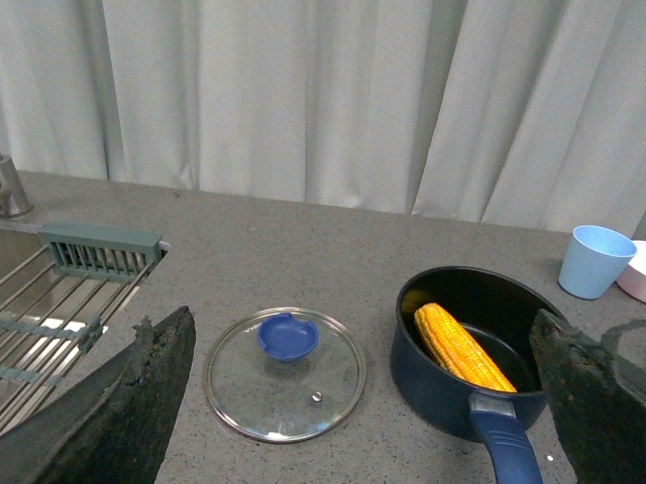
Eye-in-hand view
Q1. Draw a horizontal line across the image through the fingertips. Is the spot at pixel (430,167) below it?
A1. no

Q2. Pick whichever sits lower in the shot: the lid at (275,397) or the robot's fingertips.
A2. the lid at (275,397)

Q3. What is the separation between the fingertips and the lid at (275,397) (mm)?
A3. 323

